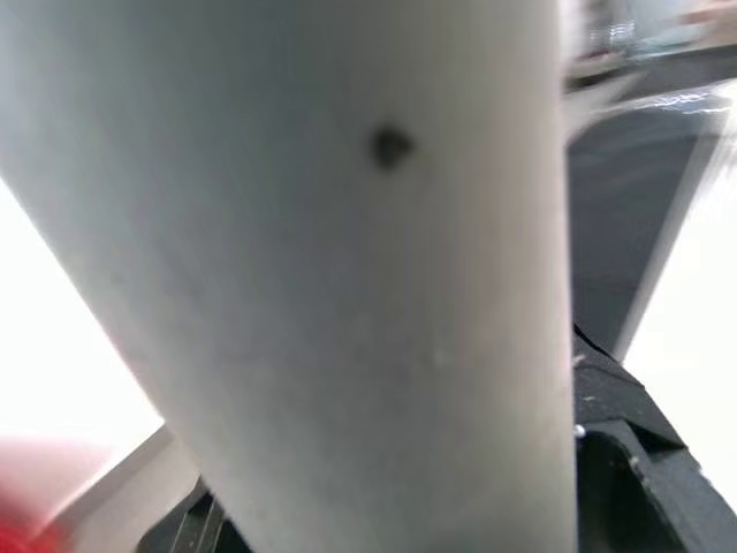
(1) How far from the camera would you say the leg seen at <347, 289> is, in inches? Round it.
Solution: 2
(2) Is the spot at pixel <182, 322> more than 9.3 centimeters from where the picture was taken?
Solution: no
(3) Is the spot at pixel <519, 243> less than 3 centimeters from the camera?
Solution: no
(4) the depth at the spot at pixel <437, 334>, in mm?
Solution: 61
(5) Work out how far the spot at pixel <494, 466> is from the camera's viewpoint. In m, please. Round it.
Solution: 0.07
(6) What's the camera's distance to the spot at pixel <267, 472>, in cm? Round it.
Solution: 7
